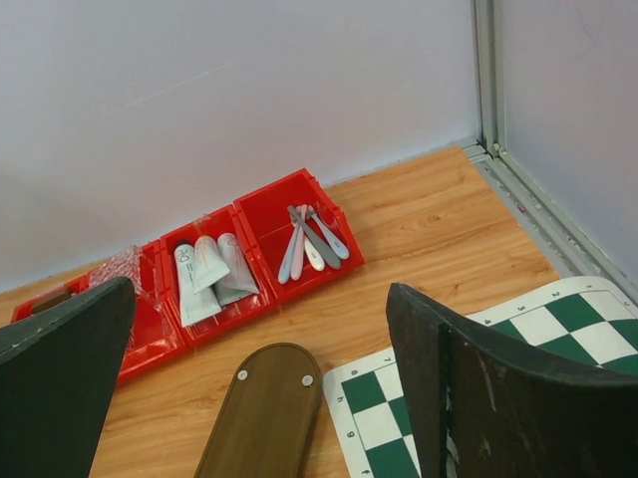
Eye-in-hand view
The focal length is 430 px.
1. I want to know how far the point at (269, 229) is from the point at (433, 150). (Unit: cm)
About 30.7cm.
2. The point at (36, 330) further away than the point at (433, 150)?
No.
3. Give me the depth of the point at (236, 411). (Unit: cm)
About 43.2cm.
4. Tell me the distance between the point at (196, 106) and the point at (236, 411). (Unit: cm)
About 44.5cm.
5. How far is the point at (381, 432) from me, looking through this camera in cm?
About 40.6cm.
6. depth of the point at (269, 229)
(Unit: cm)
About 66.0cm.
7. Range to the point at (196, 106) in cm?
About 63.8cm.
